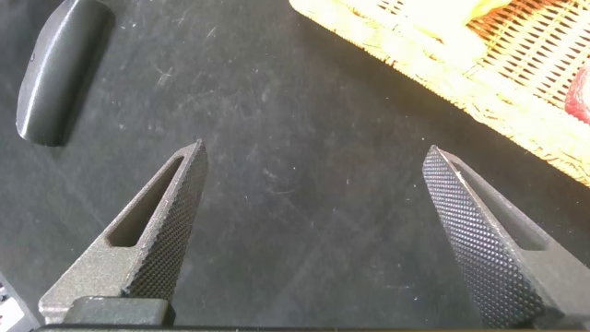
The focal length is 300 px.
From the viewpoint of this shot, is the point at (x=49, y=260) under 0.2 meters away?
no
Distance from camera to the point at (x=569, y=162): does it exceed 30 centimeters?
no
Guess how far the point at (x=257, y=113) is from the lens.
0.293 meters from the camera.
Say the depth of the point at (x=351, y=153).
Roughly 0.267 meters from the viewpoint.
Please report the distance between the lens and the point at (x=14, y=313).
It's roughly 0.390 meters from the lens.
